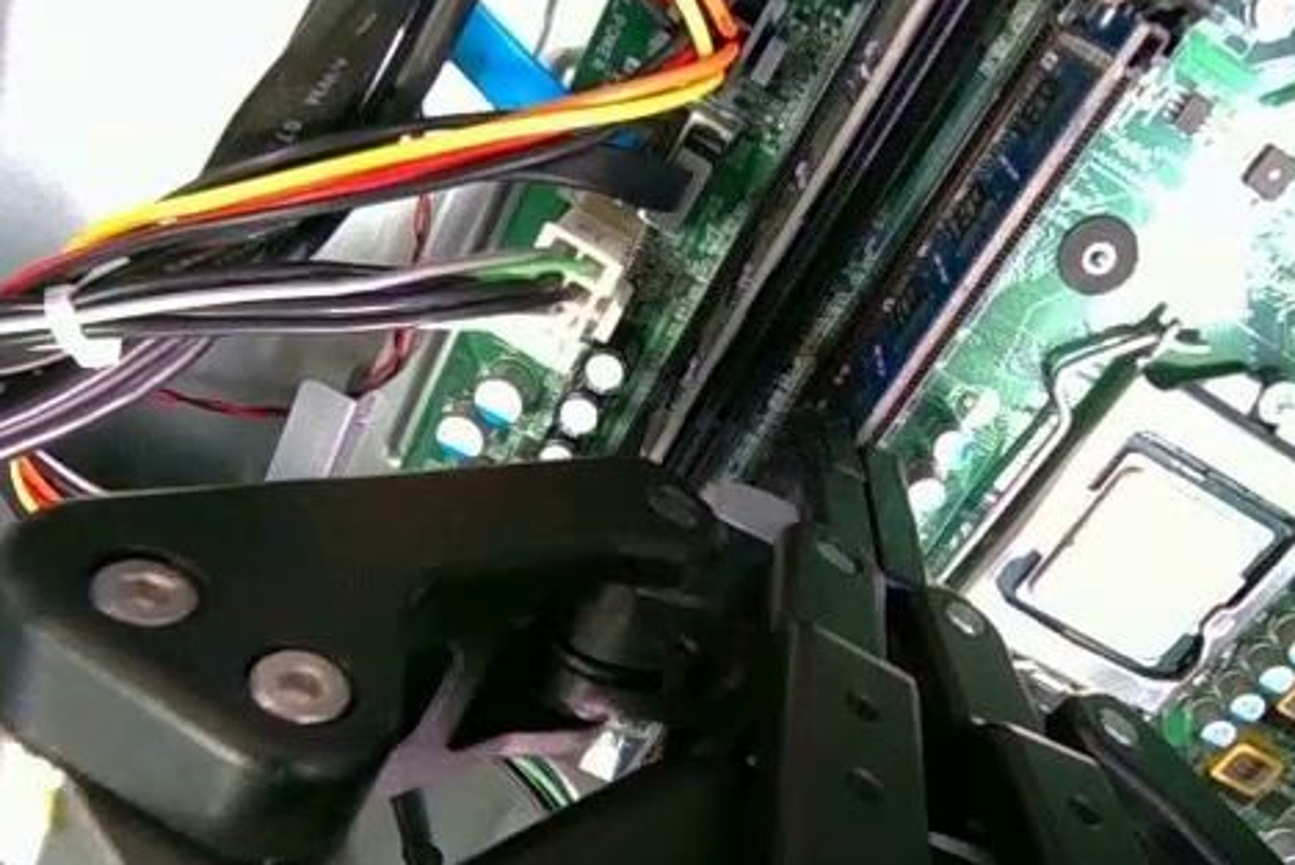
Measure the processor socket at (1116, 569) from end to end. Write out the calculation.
Actual size ≈ 5.5 cm
Endpoints: (1033, 660), (1253, 420)
Size in pixels = √((1253 − 1033)² + (660 − 420)²) = 326 px
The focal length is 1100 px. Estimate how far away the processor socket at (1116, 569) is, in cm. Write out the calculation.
Distance = focal length × actual size / size in pixels = 1100 × 5.5 / 326 = 18.6 cm
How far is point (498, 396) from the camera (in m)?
0.176
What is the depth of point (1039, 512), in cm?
18.3
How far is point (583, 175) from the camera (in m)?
0.126
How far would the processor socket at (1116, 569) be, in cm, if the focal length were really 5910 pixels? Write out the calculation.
Distance = focal length × actual size / size in pixels = 5910 × 5.5 / 326 = 99.7 cm
